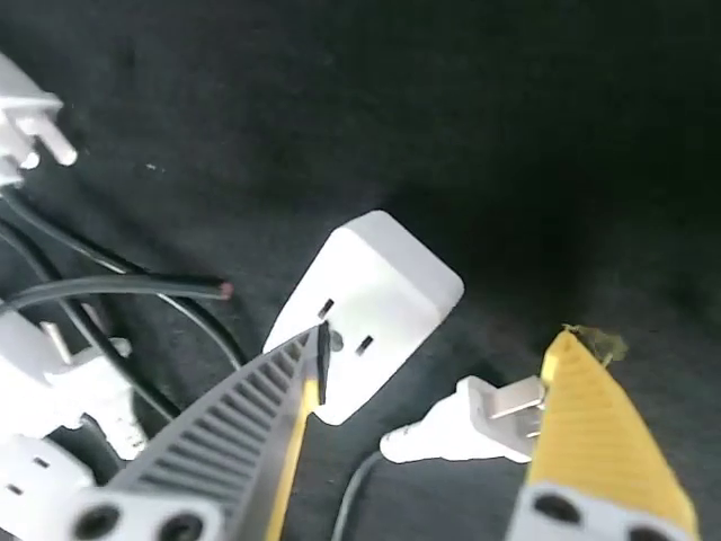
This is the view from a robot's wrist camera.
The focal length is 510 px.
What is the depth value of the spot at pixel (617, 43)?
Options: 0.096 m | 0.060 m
0.096 m
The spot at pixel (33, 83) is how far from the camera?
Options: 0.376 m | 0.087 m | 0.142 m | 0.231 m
0.142 m
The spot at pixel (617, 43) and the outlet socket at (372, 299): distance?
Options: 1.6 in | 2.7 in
2.7 in
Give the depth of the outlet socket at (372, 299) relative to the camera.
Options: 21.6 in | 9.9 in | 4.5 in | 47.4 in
4.5 in
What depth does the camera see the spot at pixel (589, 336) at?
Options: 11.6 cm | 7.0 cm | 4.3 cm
11.6 cm
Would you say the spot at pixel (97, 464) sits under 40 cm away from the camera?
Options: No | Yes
Yes
